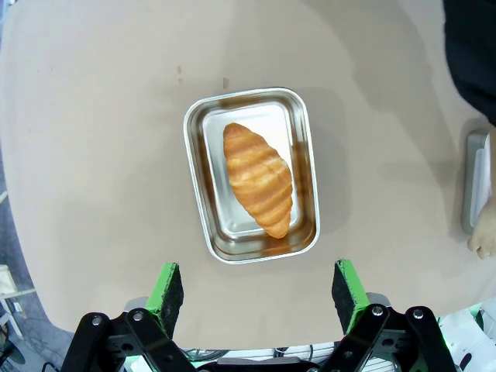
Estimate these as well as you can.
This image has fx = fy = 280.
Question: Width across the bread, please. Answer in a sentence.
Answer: A grasp on the bread requires a jaw opening of about 66mm.

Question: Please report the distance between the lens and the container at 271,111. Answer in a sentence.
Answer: From the viewpoint of this photo, the container at 271,111 is 320mm away.

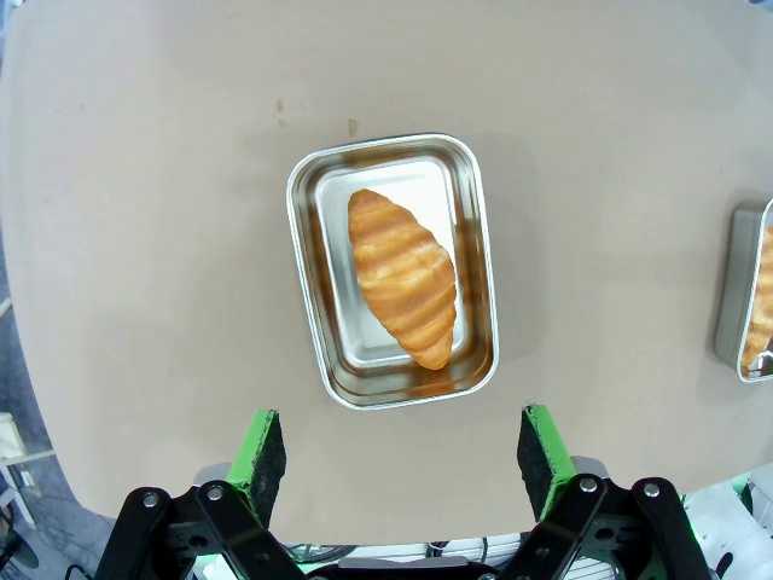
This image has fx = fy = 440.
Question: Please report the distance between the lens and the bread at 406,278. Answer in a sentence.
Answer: From the viewpoint of this photo, the bread at 406,278 is 296mm away.

